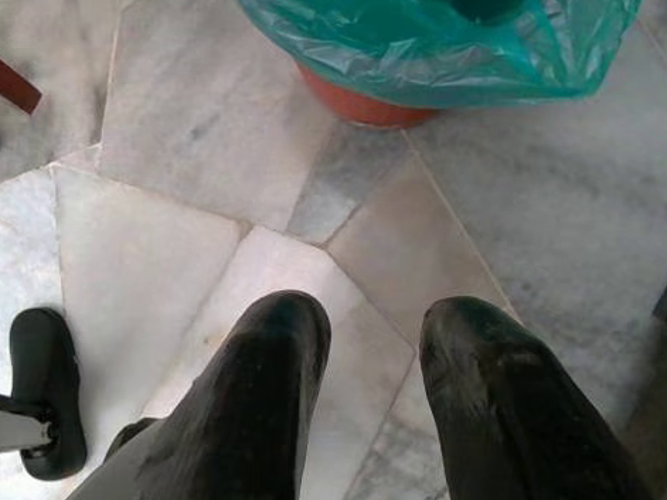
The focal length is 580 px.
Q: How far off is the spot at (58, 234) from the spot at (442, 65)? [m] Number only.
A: 0.483
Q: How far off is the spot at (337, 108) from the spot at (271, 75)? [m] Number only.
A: 0.083
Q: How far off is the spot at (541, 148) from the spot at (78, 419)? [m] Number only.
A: 0.599
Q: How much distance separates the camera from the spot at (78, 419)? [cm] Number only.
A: 62.4
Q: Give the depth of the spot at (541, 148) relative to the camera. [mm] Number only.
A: 636
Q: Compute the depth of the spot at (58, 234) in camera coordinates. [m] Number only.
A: 0.641
